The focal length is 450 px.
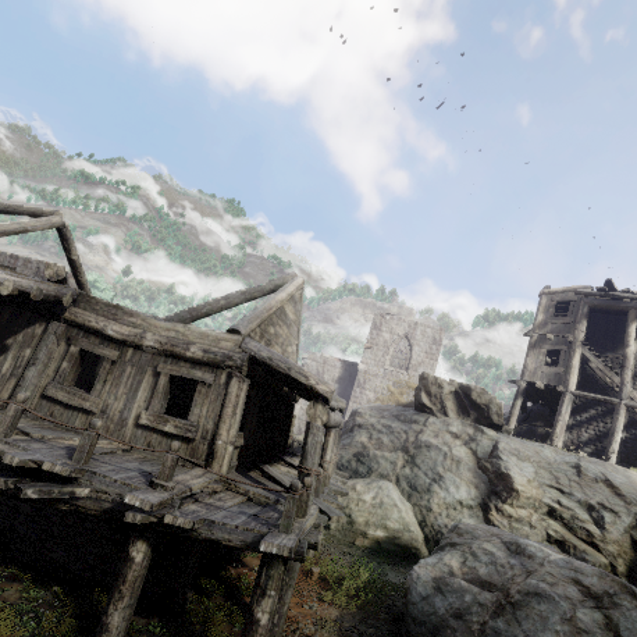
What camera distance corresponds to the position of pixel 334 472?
19211 millimetres

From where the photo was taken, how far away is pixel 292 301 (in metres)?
14.9

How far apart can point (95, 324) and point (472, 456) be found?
48.1ft

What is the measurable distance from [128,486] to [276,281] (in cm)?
861

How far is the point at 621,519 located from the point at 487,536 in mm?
7547

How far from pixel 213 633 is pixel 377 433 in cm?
1426

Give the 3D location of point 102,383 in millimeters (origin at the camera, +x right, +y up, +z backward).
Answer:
(-4941, -1504, -10602)

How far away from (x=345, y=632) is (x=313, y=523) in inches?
118

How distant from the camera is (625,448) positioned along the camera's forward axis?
21.2 m

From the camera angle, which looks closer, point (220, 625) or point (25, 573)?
point (220, 625)

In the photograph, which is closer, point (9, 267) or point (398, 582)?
point (9, 267)

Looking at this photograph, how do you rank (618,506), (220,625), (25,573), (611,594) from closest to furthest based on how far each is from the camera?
(611,594)
(220,625)
(25,573)
(618,506)

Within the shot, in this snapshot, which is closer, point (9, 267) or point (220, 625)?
point (220, 625)

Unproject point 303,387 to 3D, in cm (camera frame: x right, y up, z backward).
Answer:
(-30, -159, -1021)

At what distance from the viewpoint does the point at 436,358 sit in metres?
35.2

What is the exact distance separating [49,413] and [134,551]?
4734 millimetres

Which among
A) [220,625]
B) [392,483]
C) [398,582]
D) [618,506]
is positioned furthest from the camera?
[392,483]

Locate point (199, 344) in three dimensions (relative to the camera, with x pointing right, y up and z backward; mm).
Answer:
(-2756, -620, -10651)

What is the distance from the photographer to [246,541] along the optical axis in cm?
710

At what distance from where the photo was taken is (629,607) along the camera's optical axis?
23.7 feet

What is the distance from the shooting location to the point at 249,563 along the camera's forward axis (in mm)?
12271

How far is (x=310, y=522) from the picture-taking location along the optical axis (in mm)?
8309

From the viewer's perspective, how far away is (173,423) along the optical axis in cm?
1007
